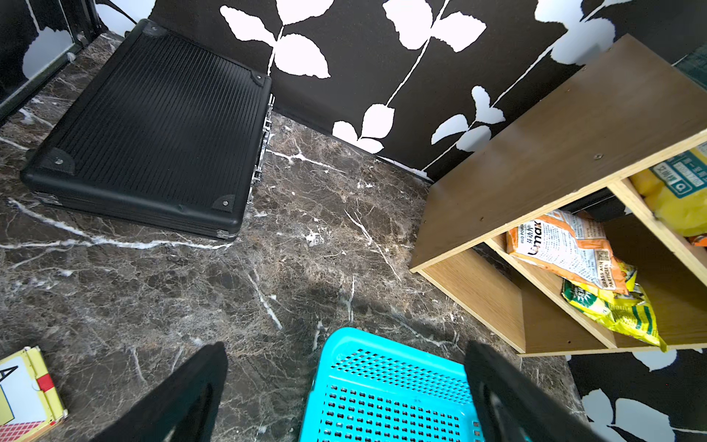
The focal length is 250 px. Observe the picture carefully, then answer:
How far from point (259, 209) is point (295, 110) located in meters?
0.257

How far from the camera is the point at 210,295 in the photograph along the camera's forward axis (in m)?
0.316

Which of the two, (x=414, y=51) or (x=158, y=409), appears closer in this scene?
(x=158, y=409)

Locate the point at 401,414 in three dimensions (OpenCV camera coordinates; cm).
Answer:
(7.8, 26.8, 35.4)

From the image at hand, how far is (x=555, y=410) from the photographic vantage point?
0.064 meters

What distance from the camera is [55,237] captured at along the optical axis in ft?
0.885

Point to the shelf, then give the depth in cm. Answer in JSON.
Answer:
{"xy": [555, 126], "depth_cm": 37.1}

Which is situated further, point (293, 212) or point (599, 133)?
point (293, 212)

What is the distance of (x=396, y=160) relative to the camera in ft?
2.168

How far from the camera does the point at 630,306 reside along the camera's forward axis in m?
0.378

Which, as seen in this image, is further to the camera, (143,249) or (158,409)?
(143,249)

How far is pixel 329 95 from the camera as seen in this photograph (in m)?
0.524

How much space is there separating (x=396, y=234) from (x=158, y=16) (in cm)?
56.1

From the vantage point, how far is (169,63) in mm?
364

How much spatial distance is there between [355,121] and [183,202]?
39.7 centimetres

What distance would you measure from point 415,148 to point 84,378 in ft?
2.135

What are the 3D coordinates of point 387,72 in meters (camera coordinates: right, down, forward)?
(0.078, -0.258, 0.479)

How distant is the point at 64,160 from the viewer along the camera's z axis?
0.251 metres
